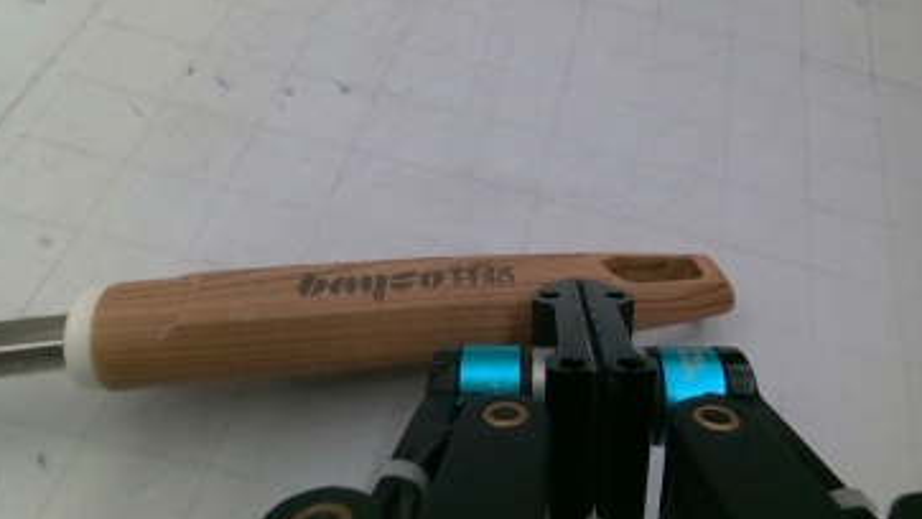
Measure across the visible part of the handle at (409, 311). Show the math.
Physical size ≈ 11.6 cm
Edge pixels: (68, 337), (728, 287)
Apparent size = √((728 − 68)² + (337 − 287)²) = 662 px
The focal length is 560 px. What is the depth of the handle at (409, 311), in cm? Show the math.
Distance from the camera = focal length × physical size / apparent size = 560 × 11.6 / 662 = 9.8 cm
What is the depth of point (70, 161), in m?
0.125
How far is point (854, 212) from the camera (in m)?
0.150
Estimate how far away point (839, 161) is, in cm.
15.8
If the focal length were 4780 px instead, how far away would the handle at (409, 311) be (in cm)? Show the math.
Distance from the camera = focal length × physical size / apparent size = 4780 × 11.6 / 662 = 83.8 cm
